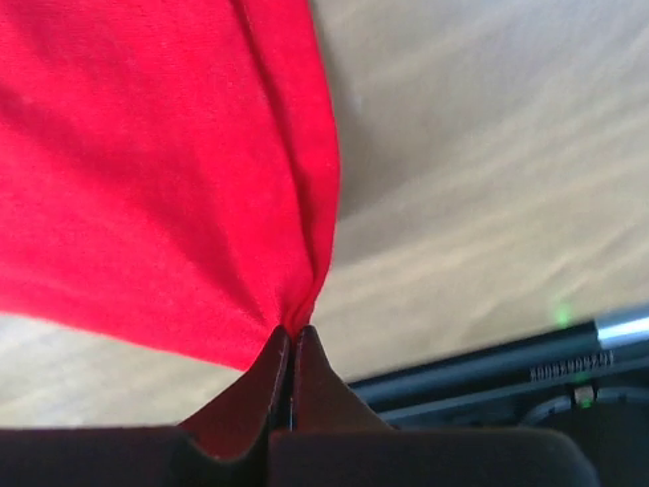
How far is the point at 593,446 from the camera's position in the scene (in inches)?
7.67

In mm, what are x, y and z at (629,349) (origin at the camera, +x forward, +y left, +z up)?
(205, -121, -42)

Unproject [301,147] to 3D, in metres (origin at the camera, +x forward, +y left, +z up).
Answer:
(0.142, 0.006, 0.026)

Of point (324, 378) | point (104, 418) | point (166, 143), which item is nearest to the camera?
point (324, 378)

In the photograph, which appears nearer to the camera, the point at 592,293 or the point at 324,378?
the point at 324,378

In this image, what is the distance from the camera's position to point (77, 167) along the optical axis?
0.152 meters

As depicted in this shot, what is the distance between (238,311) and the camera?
0.627 ft

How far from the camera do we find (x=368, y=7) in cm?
11.6

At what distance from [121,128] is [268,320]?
8.5cm

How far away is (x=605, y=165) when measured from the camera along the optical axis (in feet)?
0.469

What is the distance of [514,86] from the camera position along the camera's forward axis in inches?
5.03

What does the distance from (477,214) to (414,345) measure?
0.077 metres

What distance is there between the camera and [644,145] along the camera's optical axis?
138 mm

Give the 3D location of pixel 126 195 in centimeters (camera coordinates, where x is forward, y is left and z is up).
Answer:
(15.9, 6.0, 1.4)

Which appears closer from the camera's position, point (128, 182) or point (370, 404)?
point (128, 182)

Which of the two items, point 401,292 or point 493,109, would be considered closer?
point 493,109

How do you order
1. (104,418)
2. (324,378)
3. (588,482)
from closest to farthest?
(588,482), (324,378), (104,418)

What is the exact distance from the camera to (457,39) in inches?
4.73

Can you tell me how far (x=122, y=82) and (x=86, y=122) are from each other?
0.018 metres

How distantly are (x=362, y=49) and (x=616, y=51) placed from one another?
5.7 centimetres

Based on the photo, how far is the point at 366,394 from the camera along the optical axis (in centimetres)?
24.2

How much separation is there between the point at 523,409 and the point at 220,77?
0.616ft

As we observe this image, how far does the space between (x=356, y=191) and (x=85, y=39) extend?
0.264 ft
